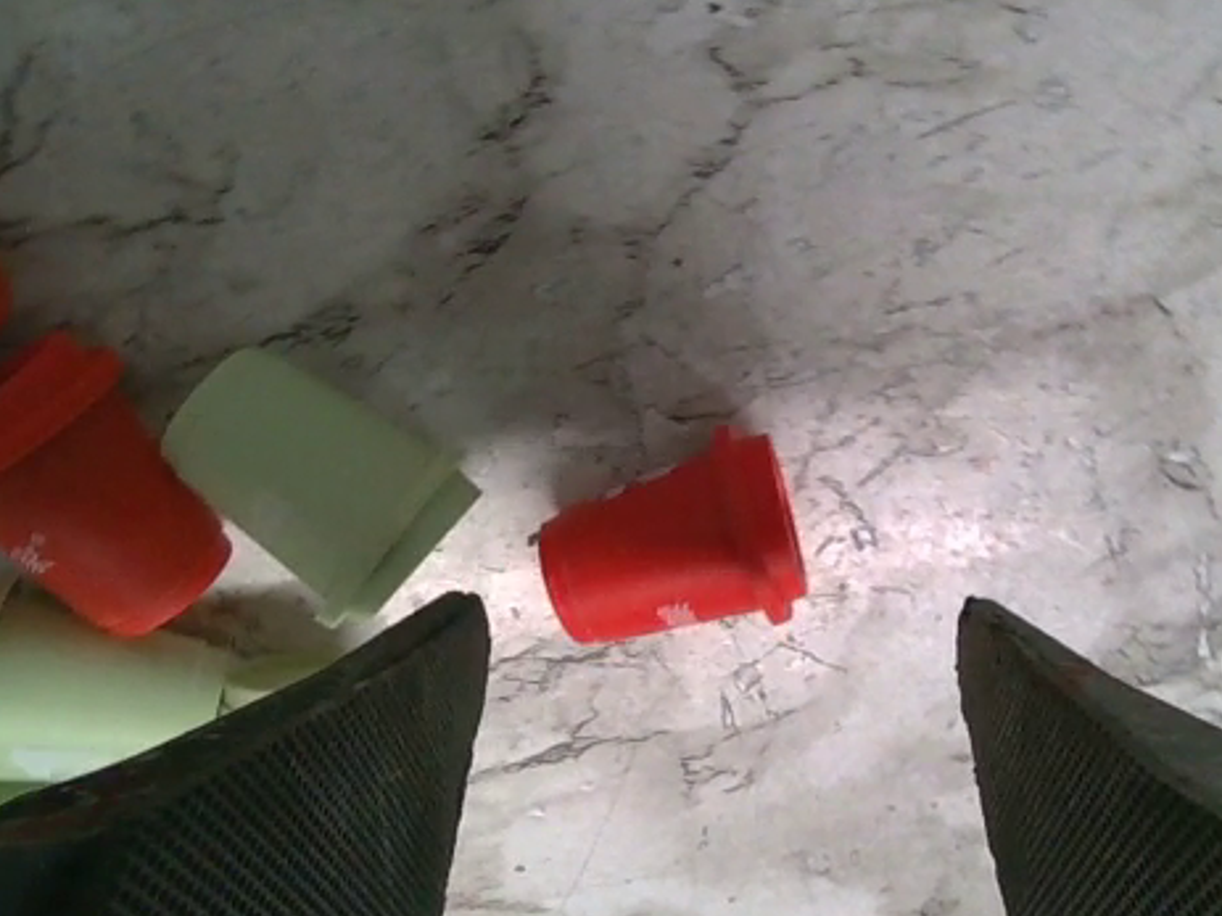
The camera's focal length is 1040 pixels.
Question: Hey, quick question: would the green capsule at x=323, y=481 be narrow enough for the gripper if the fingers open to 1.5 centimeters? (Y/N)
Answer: N

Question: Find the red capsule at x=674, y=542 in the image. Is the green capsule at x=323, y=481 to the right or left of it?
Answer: left

